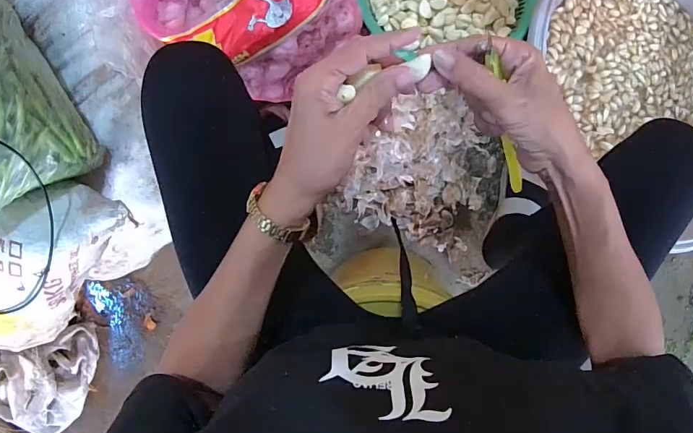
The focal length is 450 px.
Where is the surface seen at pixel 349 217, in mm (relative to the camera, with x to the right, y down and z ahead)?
(6, 2, 845)

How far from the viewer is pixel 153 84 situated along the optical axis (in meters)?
0.394

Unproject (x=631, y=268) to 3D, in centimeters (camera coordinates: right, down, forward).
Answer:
(22.9, 4.7, 30.8)

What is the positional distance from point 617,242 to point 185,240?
0.396 metres

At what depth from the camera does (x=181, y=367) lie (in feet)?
1.093

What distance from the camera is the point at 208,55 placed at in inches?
16.48

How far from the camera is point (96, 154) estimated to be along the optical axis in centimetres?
51.7

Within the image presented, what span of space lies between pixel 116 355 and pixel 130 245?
1.516ft

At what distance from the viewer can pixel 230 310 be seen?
32.7 cm

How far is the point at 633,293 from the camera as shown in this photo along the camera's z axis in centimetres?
30.6

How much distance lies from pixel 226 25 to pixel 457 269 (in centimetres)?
60.3

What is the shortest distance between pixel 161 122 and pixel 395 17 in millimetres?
471

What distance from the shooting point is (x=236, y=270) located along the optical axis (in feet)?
1.067

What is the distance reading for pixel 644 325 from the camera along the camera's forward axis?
1.009 feet

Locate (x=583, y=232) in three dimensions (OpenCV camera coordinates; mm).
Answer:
(183, 16, 314)

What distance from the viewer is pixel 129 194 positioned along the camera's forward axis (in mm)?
597
